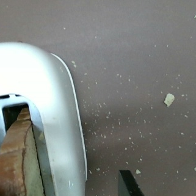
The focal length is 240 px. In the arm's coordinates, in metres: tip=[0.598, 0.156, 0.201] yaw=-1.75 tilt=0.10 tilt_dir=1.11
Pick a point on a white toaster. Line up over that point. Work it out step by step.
White toaster: pixel (54, 91)
Spot straight below the gripper: (61, 150)
Error right in the image ≈ -0.007 m
Error up in the image ≈ 0.055 m
Image right, in the arm's axes = (cos(yaw), sin(yaw)) = (cos(-1.75), sin(-1.75)) = (-0.178, -0.984)
Image up, in the arm's axes = (-sin(yaw), cos(yaw)) = (0.984, -0.178)
Move = error right × image right + error up × image up = -0.007 × (-0.178, -0.984) + 0.055 × (0.984, -0.178) = (0.055, -0.003) m
Goal = tip + move = (0.598, 0.156) + (0.055, -0.003) = (0.653, 0.153) m
Length of the move = √(0.055² + (-0.003)²) = 0.055 m
Lined up to begin with (within 0.02 m)? 0.055 ≥ 0.02, so no
